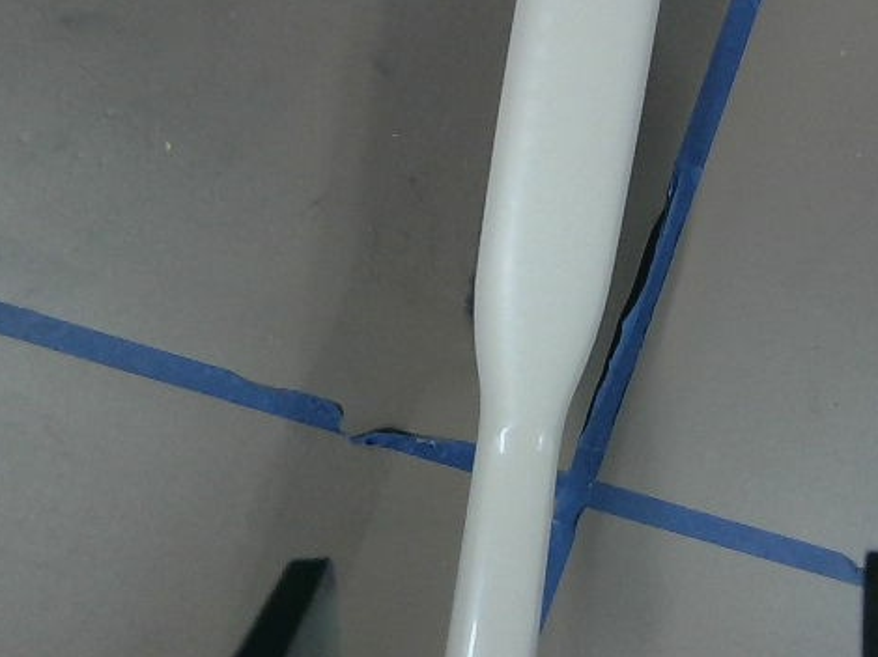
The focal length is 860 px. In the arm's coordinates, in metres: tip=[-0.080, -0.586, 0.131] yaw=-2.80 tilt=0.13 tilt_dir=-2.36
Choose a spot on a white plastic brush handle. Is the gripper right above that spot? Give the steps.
White plastic brush handle: at (583, 32)
Spot straight below the gripper: (543, 464)
Offset right in the picture ≈ 0.012 m
Offset up in the picture ≈ 0.118 m
Picture right, in the arm's axes = (cos(yaw), sin(yaw)) = (cos(-2.80), sin(-2.80)) = (-0.942, -0.335)
Picture up, in the arm's axes = (-sin(yaw), cos(yaw)) = (0.335, -0.942)
Move = offset right × picture right + offset up × picture up = 0.012 × (-0.942, -0.335) + 0.118 × (0.335, -0.942) = (0.028, -0.115) m
Target = tip + move = (-0.080, -0.586) + (0.028, -0.115) = (-0.052, -0.701) m
Distance to move = √(0.028² + (-0.115)²) = 0.118 m
Lined up (within 0.02 m)? 0.118 ≥ 0.02, so no
